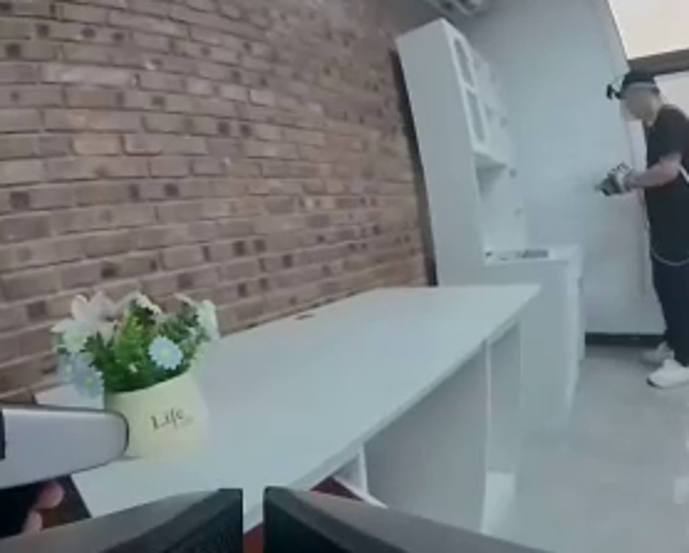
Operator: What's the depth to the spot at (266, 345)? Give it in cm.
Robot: 81.4 cm
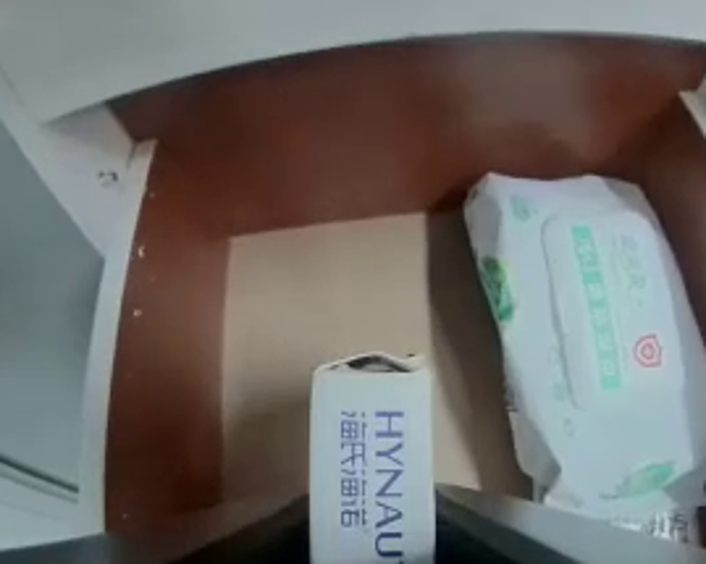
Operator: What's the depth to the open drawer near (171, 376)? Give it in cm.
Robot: 17.3 cm
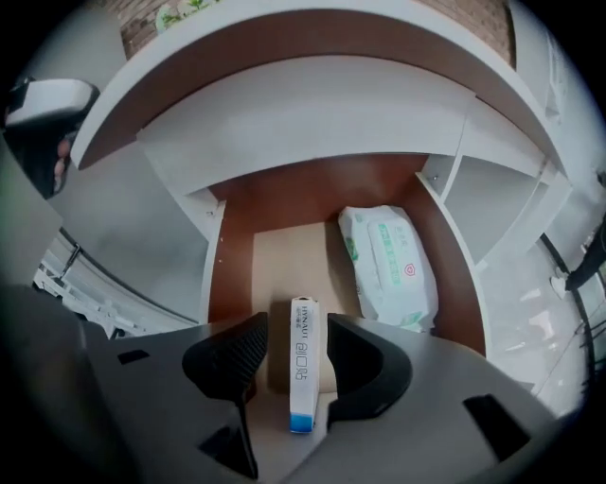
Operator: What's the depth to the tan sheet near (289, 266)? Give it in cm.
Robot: 21.1 cm
